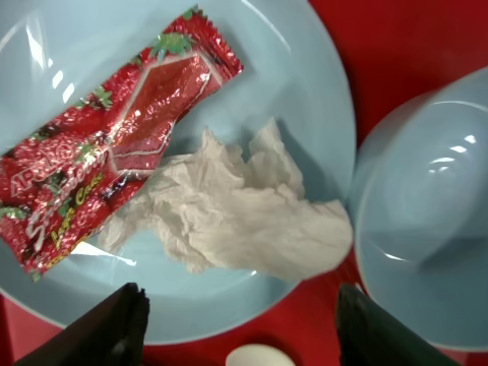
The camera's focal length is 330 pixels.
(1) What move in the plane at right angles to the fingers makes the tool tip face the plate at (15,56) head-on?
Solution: 0.097 m to the left / 0.060 m up
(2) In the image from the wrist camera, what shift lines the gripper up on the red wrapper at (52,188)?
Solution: 0.084 m to the left / 0.006 m up
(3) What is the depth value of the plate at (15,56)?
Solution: About 0.142 m
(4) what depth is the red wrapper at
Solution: About 0.147 m
